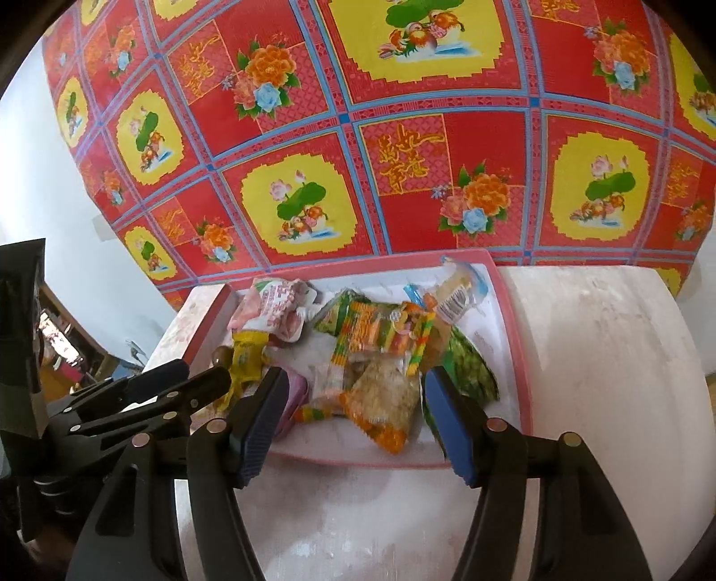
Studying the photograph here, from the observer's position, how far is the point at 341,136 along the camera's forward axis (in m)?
0.191

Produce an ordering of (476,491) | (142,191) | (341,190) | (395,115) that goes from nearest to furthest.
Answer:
(476,491), (395,115), (341,190), (142,191)

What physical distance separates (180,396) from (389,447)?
0.396ft

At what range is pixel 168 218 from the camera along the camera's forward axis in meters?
0.282

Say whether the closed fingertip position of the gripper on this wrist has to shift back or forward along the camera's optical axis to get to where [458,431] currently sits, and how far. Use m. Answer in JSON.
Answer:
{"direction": "back", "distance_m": 0.055}

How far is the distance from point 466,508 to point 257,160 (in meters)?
0.311

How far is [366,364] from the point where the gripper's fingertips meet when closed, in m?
0.052

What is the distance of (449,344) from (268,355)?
14.8 centimetres

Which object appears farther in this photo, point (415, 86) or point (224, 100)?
point (224, 100)

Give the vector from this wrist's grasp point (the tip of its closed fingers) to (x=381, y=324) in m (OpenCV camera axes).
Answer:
(0.013, -0.021, 0.043)

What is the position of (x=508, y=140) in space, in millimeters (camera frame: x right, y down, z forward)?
(113, -122, 161)

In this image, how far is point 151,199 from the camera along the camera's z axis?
10.24 inches

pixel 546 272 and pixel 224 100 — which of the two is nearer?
pixel 224 100

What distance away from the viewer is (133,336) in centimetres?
71.4

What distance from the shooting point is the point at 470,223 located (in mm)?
226

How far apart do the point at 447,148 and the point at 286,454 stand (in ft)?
0.846

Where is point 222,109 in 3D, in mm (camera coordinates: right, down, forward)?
(-122, -170, 179)

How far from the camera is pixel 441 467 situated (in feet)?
0.455

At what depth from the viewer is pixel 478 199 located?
0.678ft

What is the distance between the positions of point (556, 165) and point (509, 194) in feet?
0.170

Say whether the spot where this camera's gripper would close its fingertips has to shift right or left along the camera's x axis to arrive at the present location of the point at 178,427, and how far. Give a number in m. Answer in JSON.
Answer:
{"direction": "left", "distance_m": 0.077}

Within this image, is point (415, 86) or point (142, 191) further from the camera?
point (142, 191)

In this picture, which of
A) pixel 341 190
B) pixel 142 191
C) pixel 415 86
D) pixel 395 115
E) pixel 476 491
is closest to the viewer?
pixel 476 491

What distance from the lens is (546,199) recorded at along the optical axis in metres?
0.185

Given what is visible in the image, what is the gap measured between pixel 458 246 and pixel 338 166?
0.132 metres

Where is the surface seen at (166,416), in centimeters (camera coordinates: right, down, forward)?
(-8.4, 5.1, 9.0)

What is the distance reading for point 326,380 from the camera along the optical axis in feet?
0.607
